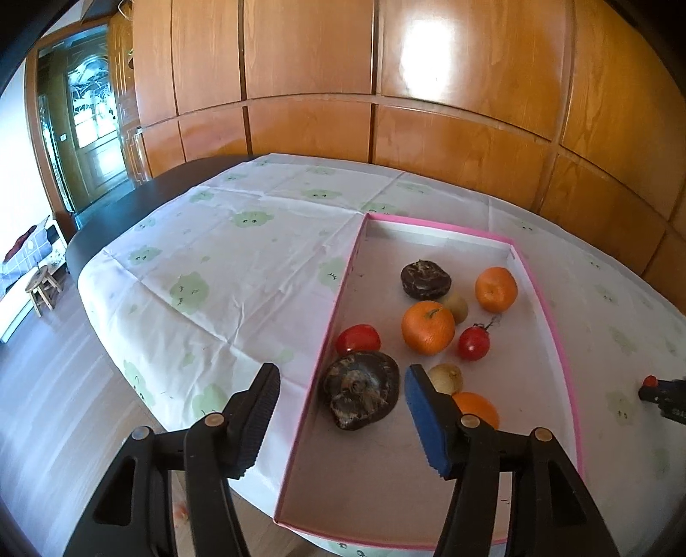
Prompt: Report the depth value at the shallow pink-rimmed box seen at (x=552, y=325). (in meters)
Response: About 0.176 meters.

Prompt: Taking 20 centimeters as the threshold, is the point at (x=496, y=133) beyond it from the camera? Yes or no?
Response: Yes.

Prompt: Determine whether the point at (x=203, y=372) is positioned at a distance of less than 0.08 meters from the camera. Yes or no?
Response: No.

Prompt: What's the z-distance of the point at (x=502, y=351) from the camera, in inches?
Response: About 7.5 inches.

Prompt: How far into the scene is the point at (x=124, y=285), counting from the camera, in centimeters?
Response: About 25.0 centimeters.

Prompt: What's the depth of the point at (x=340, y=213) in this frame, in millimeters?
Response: About 349 millimeters.

